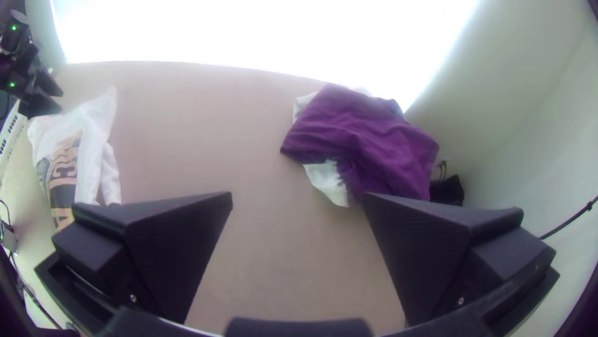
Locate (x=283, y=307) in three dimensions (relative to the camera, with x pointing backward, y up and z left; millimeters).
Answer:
(-243, -239, 24)

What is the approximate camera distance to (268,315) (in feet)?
0.76

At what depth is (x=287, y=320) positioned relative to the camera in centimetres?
23.2

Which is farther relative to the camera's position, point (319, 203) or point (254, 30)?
point (254, 30)

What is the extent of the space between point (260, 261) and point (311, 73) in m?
0.67

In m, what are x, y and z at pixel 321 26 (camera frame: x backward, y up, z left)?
(-0.625, 0.381, -0.072)

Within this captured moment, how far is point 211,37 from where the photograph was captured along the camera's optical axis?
67.5cm

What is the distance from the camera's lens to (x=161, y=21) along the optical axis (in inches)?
23.68

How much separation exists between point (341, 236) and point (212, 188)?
0.23 meters

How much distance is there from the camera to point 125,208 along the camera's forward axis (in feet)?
0.16

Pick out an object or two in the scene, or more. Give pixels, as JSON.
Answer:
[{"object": "t-shirt", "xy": [93, 133]}]

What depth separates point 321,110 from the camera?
1.344ft

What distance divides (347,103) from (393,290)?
362mm

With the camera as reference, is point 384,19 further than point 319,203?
Yes

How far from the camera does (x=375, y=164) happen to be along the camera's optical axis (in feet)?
1.04

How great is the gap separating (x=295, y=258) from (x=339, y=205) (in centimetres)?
11.1

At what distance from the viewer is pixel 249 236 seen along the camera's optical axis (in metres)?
0.30

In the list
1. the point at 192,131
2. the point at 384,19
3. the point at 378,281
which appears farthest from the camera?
the point at 384,19
